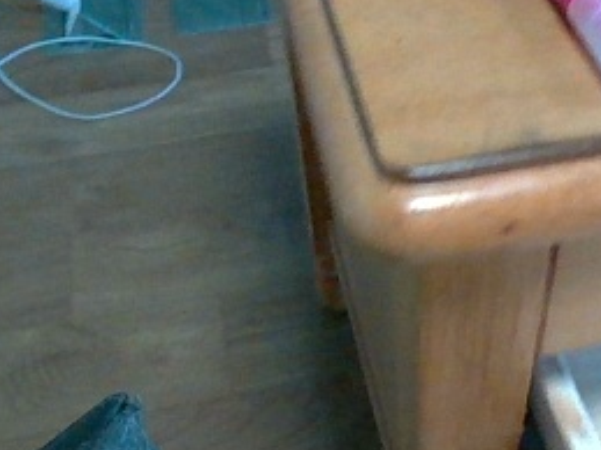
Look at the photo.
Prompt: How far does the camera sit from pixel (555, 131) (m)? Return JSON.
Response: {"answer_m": 0.215}

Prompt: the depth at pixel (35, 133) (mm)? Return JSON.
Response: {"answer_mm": 1049}

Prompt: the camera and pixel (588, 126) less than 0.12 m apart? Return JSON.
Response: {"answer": false}

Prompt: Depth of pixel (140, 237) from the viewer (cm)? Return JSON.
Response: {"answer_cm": 93.0}

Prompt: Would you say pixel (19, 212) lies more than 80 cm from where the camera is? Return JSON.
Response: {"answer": true}

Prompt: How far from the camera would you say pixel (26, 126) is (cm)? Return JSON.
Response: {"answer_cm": 106.0}

